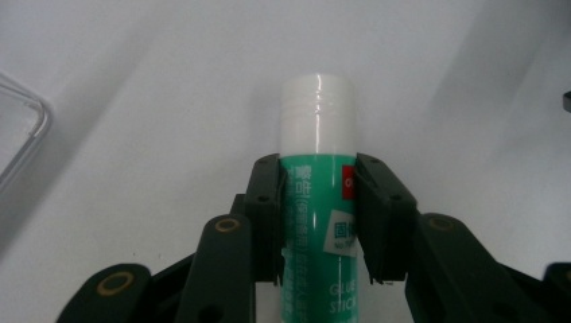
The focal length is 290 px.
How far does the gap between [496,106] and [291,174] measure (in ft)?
0.318

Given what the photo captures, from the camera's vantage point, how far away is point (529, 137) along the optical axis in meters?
0.118

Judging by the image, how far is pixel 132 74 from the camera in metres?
0.117

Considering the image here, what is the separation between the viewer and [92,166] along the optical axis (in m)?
0.113

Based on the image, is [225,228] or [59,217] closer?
[225,228]

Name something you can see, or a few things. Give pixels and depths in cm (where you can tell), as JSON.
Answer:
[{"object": "clear organiser box", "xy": [20, 127]}, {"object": "glue stick", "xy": [317, 202], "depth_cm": 7.6}]

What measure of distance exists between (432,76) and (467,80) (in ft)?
0.049

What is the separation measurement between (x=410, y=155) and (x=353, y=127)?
4.5 cm

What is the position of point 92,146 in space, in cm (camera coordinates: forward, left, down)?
(11.4, 7.6, -0.6)

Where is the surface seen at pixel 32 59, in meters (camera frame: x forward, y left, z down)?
(0.117, 0.102, -0.041)

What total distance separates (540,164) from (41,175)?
0.197 meters

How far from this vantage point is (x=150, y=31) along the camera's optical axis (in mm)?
120

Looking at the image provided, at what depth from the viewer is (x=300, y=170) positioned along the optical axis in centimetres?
7.8

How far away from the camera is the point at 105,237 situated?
109 millimetres

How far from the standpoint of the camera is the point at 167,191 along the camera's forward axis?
0.112 meters

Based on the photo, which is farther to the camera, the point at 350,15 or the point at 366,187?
the point at 350,15

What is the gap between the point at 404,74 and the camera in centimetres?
12.0
